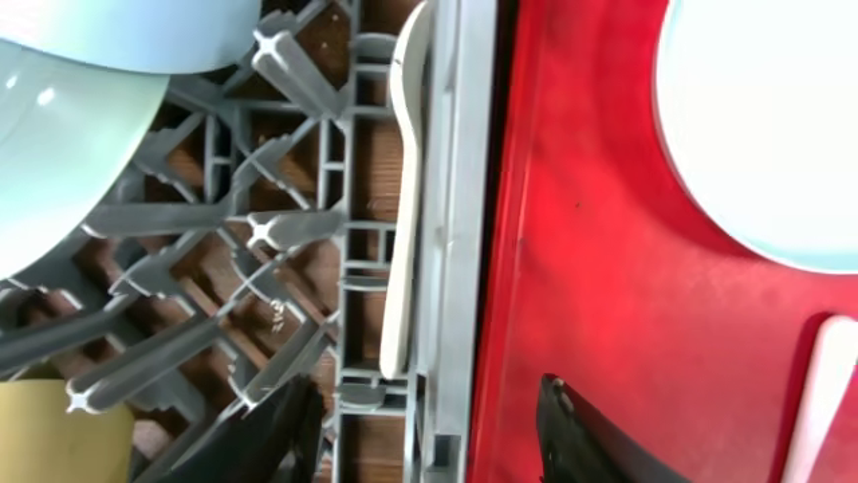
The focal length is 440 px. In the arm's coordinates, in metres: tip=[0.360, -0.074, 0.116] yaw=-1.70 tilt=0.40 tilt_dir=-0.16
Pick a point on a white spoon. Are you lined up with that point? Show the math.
White spoon: at (402, 230)
Going straight down, the gripper lands at: (424, 350)
Gap right in the image: about -0.008 m
Gap up in the image: about 0.034 m
Image right, in the arm's axes = (cos(yaw), sin(yaw)) = (cos(-1.70), sin(-1.70)) = (-0.129, -0.992)
Image up, in the arm's axes = (-sin(yaw), cos(yaw)) = (0.992, -0.129)
Move = gap right * image right + gap up * image up = -0.008 * (-0.129, -0.992) + 0.034 * (0.992, -0.129) = (0.035, 0.004) m
Target = tip + move = (0.360, -0.074) + (0.035, 0.004) = (0.395, -0.070) m
Length of the move = sqrt(0.035^2 + 0.004^2) = 0.035 m
Lined up (within 0.02 m)? 0.035 >= 0.02, so no
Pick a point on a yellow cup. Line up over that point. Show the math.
Yellow cup: at (54, 436)
Going straight down, the gripper lands at: (424, 350)
Gap right in the image: about -0.130 m
Gap up in the image: about -0.040 m
Image right, in the arm's axes = (cos(yaw), sin(yaw)) = (cos(-1.70), sin(-1.70)) = (-0.129, -0.992)
Image up, in the arm's axes = (-sin(yaw), cos(yaw)) = (0.992, -0.129)
Move = gap right * image right + gap up * image up = -0.130 * (-0.129, -0.992) + (-0.040) * (0.992, -0.129) = (-0.023, 0.134) m
Target = tip + move = (0.360, -0.074) + (-0.023, 0.134) = (0.337, 0.060) m
Length of the move = sqrt((-0.023)^2 + 0.134^2) = 0.136 m
Lined up before the move (within 0.02 m)? 0.136 >= 0.02, so no
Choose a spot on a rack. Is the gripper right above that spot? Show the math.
Rack: at (449, 201)
Going straight down, the gripper lands at: (424, 350)
Gap right in the image: about 0.006 m
Gap up in the image: about 0.043 m
Image right, in the arm's axes = (cos(yaw), sin(yaw)) = (cos(-1.70), sin(-1.70)) = (-0.129, -0.992)
Image up, in the arm's axes = (-sin(yaw), cos(yaw)) = (0.992, -0.129)
Move = gap right * image right + gap up * image up = 0.006 * (-0.129, -0.992) + 0.043 * (0.992, -0.129) = (0.042, -0.011) m
Target = tip + move = (0.360, -0.074) + (0.042, -0.011) = (0.402, -0.085) m
Length of the move = sqrt(0.042^2 + (-0.011)^2) = 0.043 m
Lined up (within 0.02 m)? 0.043 >= 0.02, so no
